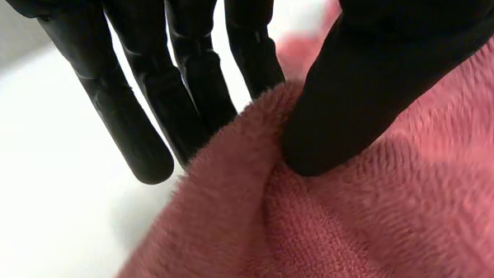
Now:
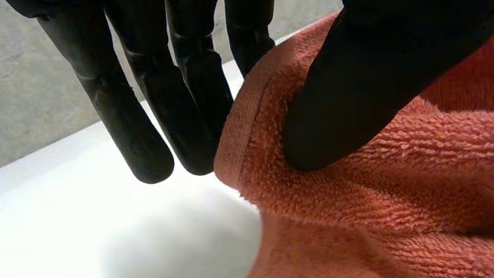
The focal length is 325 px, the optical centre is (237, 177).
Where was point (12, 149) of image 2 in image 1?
out of view
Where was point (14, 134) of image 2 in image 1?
out of view
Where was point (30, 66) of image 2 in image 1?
out of view
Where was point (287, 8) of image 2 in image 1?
out of view
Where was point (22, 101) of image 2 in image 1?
out of view
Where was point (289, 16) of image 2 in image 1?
out of view
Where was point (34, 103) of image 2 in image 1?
out of view
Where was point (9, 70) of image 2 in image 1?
out of view
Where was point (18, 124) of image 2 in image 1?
out of view
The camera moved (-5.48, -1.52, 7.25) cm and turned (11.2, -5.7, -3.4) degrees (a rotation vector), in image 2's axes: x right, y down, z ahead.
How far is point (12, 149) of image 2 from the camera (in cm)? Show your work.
Match in image 1: out of view, so can't triangulate
Estimated depth ≈ 53.2 cm
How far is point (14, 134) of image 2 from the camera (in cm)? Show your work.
Match in image 1: out of view, so can't triangulate
Estimated depth ≈ 52.8 cm
